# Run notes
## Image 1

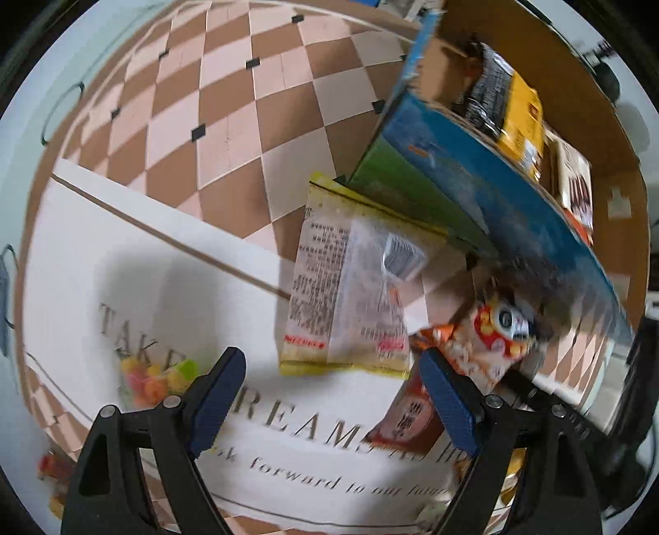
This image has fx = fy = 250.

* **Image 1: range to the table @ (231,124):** 168 millimeters
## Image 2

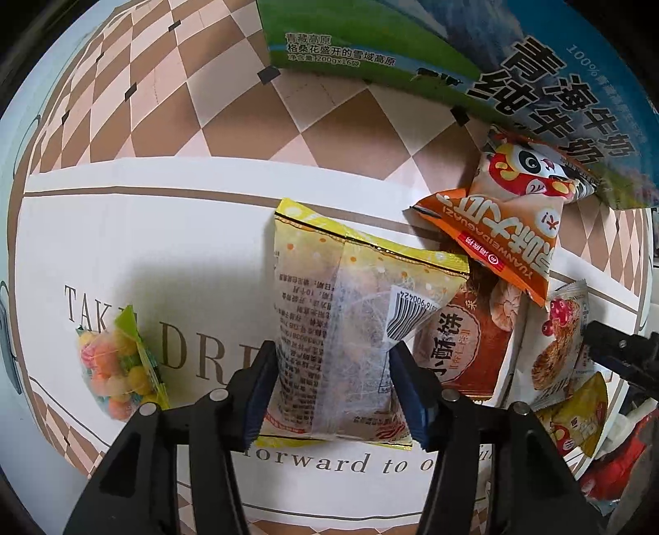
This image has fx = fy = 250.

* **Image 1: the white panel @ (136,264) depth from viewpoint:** 159 millimeters
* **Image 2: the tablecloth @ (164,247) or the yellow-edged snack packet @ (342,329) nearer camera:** the yellow-edged snack packet
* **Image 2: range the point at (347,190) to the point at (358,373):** 96 millimeters
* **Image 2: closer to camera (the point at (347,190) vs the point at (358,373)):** the point at (358,373)
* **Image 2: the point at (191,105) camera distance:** 125 millimeters
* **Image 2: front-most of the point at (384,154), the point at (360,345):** the point at (360,345)
